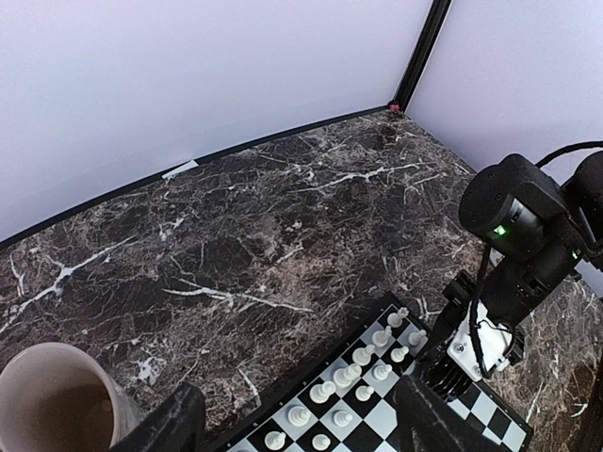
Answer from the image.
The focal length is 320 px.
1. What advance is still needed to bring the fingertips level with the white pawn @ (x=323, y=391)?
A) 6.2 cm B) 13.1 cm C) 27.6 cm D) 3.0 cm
B
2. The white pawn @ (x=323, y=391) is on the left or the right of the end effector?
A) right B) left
A
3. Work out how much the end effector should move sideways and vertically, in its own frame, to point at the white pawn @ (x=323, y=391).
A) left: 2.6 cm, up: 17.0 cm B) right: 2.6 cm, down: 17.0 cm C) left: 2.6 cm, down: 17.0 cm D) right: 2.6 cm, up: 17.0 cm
B
